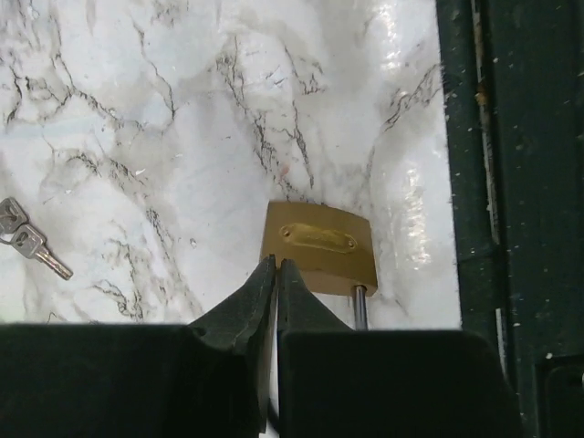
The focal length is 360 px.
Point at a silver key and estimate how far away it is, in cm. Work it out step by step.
Position in the image: (27, 241)
Opposite edges: (16, 230), (70, 277)
Size in pixels = √((70 − 16)² + (277 − 230)²) = 72 px
Actual size ≈ 4.2 cm
Depth = focal length × actual size ÷ size in pixels = 360 × 4.2 ÷ 72 = 21.0 cm
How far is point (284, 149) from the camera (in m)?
0.199
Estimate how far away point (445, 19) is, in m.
0.187
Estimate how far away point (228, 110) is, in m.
0.197
